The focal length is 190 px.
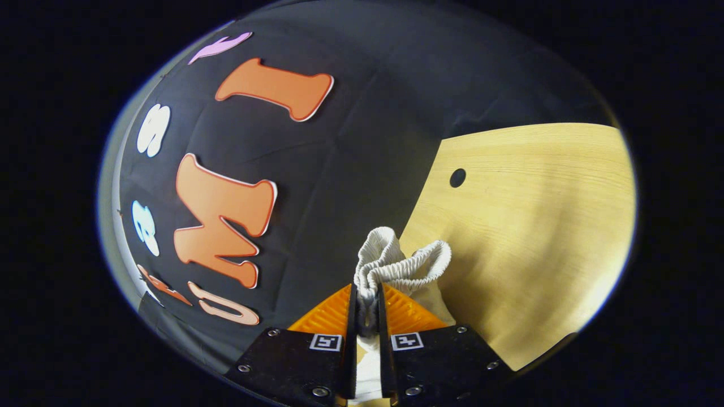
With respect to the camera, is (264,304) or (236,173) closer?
(236,173)

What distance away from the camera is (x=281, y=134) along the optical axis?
1.095 feet

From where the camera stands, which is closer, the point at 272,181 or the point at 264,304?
the point at 272,181

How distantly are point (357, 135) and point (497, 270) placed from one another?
417 millimetres

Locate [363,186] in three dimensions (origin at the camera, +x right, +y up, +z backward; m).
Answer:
(0.001, 0.058, -0.434)

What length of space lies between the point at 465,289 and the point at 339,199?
0.34 m

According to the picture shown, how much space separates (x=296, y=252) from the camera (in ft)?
1.38

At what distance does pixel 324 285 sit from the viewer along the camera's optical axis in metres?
0.48

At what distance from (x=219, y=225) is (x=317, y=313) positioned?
0.41m

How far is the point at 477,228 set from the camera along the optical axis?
0.940ft

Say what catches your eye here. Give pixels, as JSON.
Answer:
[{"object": "gathered elastic waist", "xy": [399, 263]}]

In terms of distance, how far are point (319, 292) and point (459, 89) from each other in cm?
79.3

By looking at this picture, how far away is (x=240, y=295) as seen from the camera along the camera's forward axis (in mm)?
408

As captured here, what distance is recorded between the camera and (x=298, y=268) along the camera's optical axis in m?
0.44

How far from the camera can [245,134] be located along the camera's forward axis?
1.000 feet

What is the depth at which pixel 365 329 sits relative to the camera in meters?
0.09

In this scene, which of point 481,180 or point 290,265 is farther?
point 290,265

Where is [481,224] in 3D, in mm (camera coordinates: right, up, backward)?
(217, -33, -280)
